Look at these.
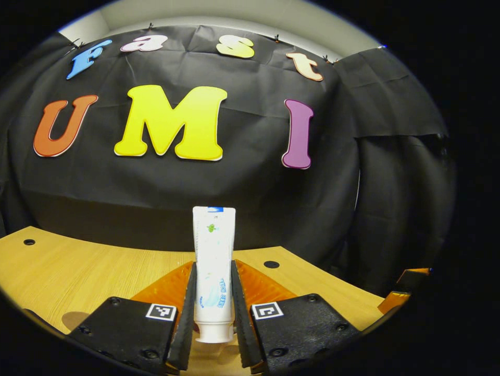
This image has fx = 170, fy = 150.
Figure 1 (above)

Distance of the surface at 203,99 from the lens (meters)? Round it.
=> 0.48 m
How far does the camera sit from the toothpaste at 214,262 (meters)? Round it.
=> 0.11 m
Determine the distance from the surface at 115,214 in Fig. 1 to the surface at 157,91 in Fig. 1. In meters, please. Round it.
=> 0.48 m
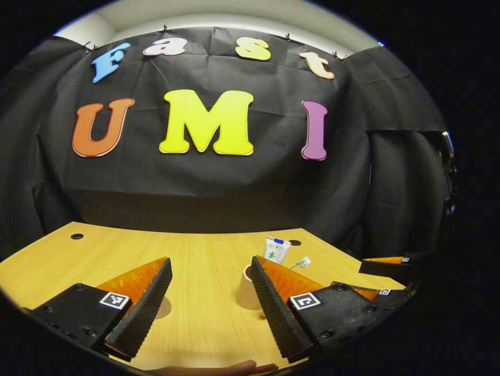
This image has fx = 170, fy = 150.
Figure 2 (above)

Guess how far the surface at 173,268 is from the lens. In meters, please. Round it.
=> 0.35 m
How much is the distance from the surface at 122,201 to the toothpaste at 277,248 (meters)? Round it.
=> 0.55 m
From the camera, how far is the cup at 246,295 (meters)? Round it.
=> 0.25 m
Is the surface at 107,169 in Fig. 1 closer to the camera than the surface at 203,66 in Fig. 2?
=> yep
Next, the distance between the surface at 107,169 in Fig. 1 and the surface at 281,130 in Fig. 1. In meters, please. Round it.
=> 0.62 m
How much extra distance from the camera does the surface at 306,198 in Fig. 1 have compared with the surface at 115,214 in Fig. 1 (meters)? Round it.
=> 0.29 m
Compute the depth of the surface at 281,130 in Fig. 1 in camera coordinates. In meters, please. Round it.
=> 0.59 m
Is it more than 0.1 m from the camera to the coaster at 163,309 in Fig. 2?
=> yep
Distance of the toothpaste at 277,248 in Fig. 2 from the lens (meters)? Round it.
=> 0.29 m
